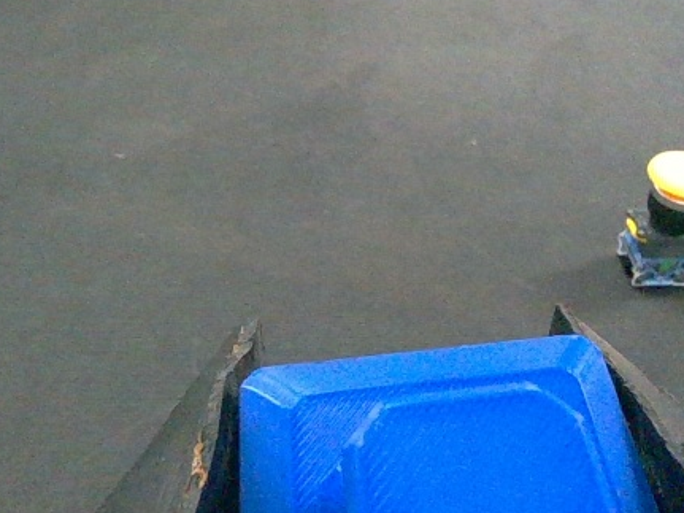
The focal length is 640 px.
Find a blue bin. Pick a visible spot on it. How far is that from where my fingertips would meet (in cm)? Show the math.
Where the fingertips would meet: at (406, 350), depth: about 10.0 cm
Blue bin: at (475, 458), depth: about 6.7 cm
Forward = object depth - fingertip depth = 6.7 - 10.0 = -3.3 cm
Right of the fingertips: about 0.4 cm
Down from the fingertips: about 0.4 cm
Distance = sqrt(forward^2 + right^2 + down^2) = sqrt((-3.3)^2 + 0.4^2 + 0.4^2) = 3.3 cm
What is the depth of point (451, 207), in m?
0.456
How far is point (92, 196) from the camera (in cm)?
47.9
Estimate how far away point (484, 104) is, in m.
0.575
